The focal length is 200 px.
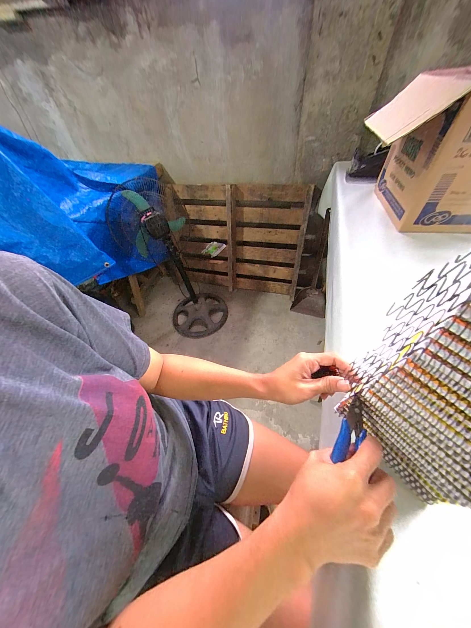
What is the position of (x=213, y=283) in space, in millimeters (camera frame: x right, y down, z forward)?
(-185, -255, 1667)

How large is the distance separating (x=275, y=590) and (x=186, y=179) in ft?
5.436

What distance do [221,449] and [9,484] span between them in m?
0.326

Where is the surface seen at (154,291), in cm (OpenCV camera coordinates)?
(-63.5, -17.8, 158.3)

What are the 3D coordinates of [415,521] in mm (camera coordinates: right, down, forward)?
(206, 236, 230)

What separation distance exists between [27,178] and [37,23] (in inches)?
38.74

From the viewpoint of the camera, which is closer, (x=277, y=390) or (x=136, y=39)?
(x=277, y=390)

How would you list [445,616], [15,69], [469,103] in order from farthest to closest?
[15,69] → [469,103] → [445,616]

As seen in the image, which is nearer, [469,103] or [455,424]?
[455,424]

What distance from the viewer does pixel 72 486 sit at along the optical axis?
176 mm

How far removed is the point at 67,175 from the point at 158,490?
1185 mm

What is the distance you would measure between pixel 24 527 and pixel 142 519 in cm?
11.7

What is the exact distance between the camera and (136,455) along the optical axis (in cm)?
22.0

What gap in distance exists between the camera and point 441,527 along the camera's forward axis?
0.224m

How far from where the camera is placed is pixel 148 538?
0.258 m

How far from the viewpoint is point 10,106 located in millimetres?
1256

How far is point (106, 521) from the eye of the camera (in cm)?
19.1

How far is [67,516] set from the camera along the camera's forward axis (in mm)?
171

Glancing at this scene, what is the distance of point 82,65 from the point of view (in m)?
1.054

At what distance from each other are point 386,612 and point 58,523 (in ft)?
1.025

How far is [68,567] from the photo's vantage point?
0.508 feet

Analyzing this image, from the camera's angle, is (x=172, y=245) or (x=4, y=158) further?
(x=172, y=245)

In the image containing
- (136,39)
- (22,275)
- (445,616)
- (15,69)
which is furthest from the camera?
(15,69)
